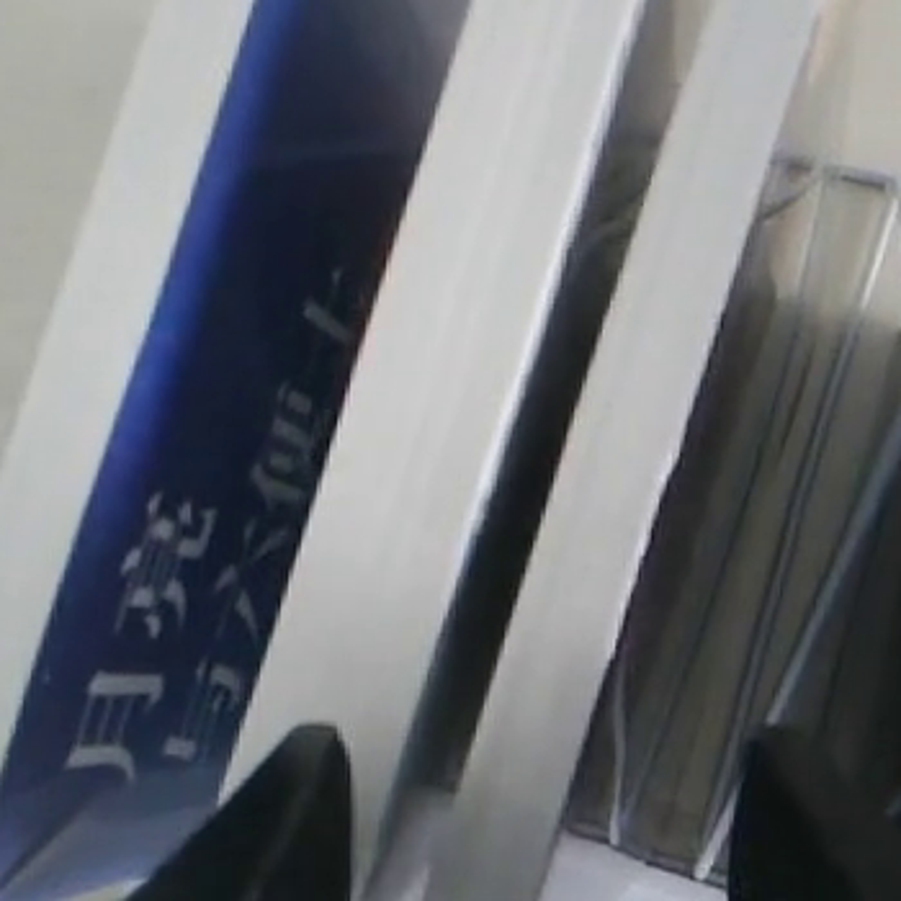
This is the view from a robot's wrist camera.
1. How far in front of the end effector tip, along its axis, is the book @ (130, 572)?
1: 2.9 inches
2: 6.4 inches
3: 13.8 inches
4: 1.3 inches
4
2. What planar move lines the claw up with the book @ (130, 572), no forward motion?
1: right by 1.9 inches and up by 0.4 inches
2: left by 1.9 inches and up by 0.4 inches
2
